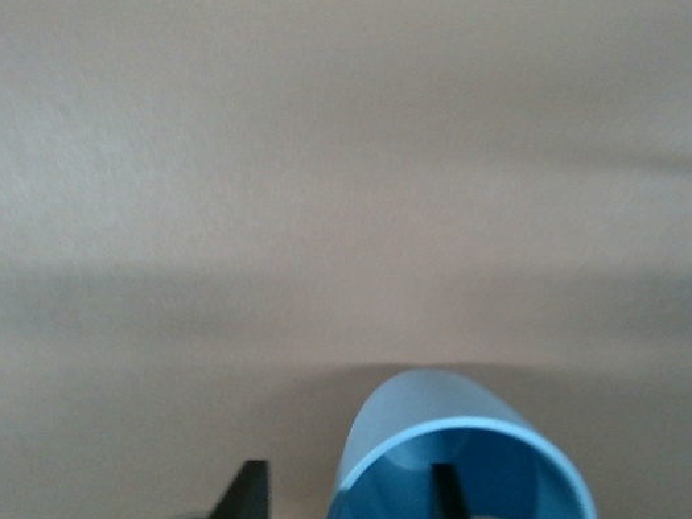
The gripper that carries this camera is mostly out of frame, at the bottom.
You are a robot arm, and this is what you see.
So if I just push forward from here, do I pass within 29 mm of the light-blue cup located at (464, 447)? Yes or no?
No.
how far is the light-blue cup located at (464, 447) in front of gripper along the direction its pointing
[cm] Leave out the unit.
7.1
